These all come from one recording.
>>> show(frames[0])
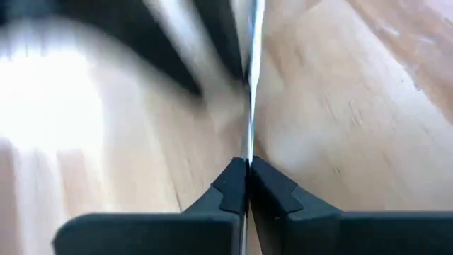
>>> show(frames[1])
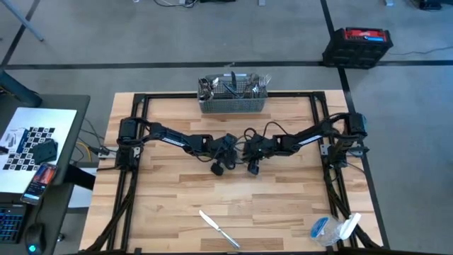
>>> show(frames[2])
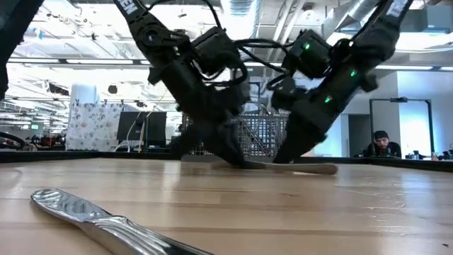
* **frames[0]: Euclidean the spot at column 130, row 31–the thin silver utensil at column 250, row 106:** 6.6 cm
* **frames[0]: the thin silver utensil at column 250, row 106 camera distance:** 12.0 cm
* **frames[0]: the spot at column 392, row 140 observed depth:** 9.3 cm
